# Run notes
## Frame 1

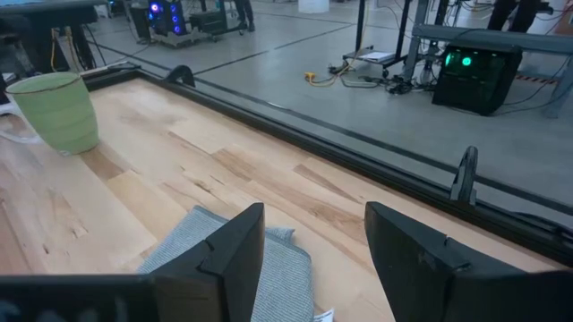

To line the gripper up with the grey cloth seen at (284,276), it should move 14 mm left and 120 mm down.
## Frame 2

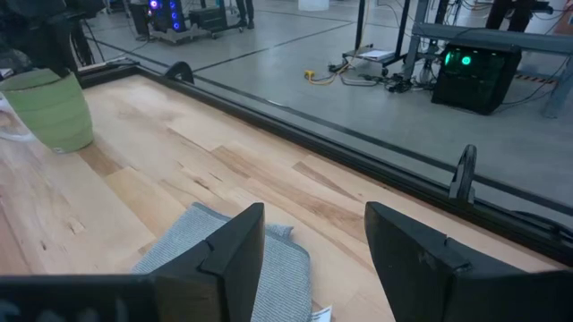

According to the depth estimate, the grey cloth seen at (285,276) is 242 mm from the camera.
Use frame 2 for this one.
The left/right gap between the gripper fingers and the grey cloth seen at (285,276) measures 13 mm left.
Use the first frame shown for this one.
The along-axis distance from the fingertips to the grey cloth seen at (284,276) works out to 99 mm.
